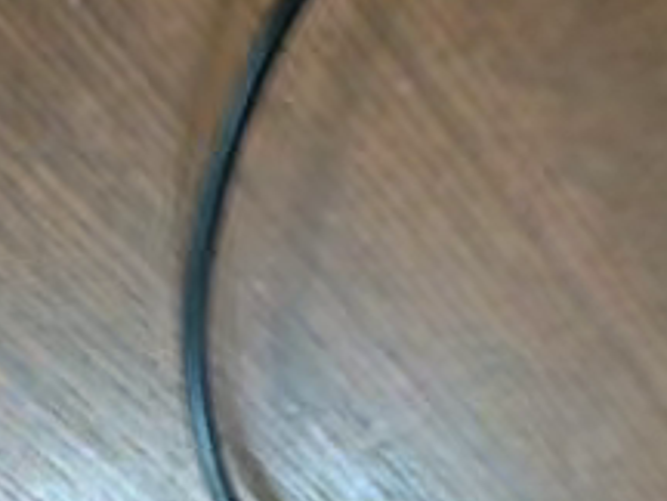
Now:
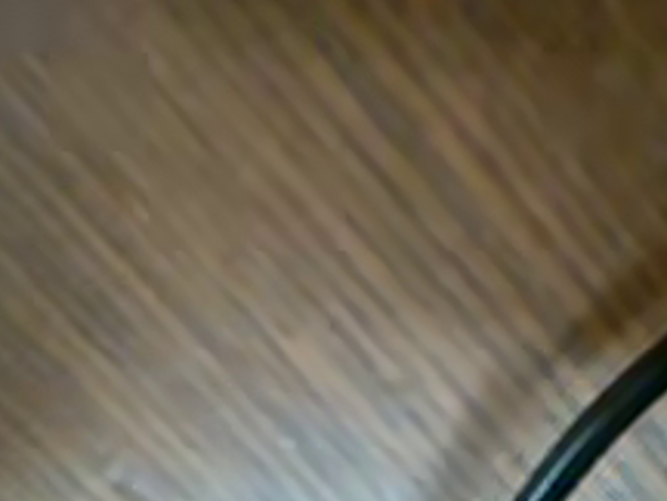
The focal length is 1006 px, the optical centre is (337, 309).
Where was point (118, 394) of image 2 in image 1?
out of view
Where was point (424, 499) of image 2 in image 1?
[190, 56]
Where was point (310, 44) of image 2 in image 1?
out of view
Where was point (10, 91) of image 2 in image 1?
out of view
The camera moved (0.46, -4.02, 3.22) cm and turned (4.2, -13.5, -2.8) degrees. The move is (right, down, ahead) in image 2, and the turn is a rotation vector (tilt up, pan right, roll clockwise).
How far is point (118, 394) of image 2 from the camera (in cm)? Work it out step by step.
In image 1: out of view, so can't triangulate
Depth: about 9.6 cm
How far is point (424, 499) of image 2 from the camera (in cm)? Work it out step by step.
In image 1: (190, 56)
Lens distortion: small
Without the rotation = (190, 56) rotated by (-4.2, 13.5, 2.8) degrees = (439, 134)
Shift in y = 134 - 499 = -365 px
Pixels from centre = 134 - 309 = -175 px
Depth = (focal length * move down - pixels from centre * move ahead) / shift = (1006 * (-4.02) - (-175) * 3.22) / (-365) = (-4044.12 - (-563.5)) / (-365) = -3480.62 / (-365) = 9.5 cm
